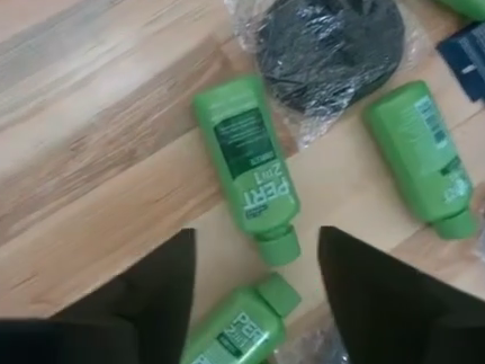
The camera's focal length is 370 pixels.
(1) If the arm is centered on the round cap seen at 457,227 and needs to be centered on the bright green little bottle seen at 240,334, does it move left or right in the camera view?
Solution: left
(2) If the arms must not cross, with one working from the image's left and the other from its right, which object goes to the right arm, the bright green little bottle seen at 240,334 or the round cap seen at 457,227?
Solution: the round cap
